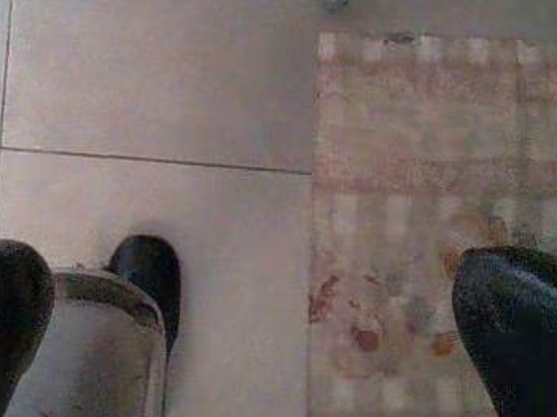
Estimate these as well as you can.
What is the distance between the camera and the floor @ column 163, row 62 in mm? Answer in a sentence.
The distance from the camera to the floor @ column 163, row 62 is 593 millimetres.
Can you tell me which is farther away, point column 5, row 373 or point column 201, row 182? Answer in a sentence.
Comparing point column 201, row 182 and point column 5, row 373, the more distant object is point column 201, row 182.
What distance is there between the floor @ column 163, row 62 and point column 322, row 398 in mm? Answer in a sentence.
Between the floor @ column 163, row 62 and point column 322, row 398, the distance is 355 millimetres.
Compute the norm of the vector from point column 5, row 373 to point column 201, row 182. Give it in mm. Answer in a sentence.
Taking depth into account, point column 5, row 373 and point column 201, row 182 are 522 millimetres apart.
